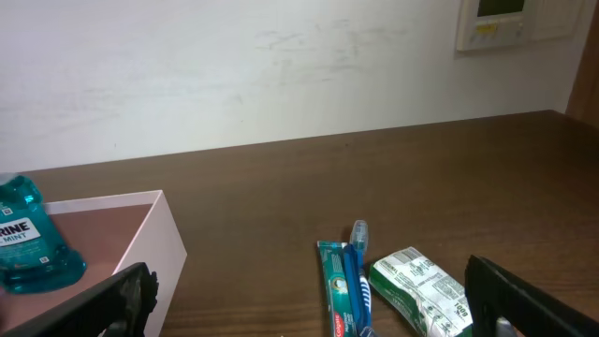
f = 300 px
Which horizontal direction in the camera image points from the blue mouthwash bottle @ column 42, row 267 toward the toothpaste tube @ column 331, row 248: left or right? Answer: Right
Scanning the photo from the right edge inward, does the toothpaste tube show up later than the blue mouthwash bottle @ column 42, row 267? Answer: No
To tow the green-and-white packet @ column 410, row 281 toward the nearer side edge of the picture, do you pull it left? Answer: No
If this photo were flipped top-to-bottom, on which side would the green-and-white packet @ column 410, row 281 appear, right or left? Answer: Right
